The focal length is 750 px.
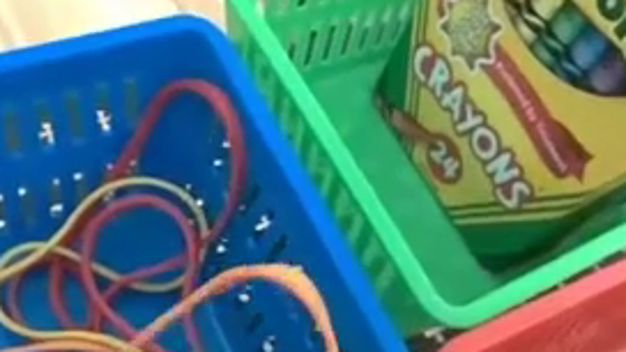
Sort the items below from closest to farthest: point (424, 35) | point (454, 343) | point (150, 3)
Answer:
point (454, 343) → point (424, 35) → point (150, 3)

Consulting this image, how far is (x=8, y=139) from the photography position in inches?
6.47

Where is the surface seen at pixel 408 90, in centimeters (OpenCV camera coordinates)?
(2.8, -2.5, 22.8)

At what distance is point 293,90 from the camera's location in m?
0.170

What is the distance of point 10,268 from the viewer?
17.2 cm

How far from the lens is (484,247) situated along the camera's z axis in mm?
218

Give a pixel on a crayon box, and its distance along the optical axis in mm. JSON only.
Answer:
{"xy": [560, 26], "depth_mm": 175}

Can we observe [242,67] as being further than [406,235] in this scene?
No

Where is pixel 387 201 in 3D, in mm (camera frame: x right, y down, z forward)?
(22, 8, 227)

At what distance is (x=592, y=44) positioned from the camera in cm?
16.9

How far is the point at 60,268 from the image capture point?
0.181 m

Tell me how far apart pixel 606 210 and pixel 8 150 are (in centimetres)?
14.5

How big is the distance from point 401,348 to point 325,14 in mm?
118

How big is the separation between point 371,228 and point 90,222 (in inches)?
2.87

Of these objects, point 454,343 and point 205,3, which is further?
point 205,3

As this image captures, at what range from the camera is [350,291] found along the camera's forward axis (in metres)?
0.145

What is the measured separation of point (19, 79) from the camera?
0.156 metres
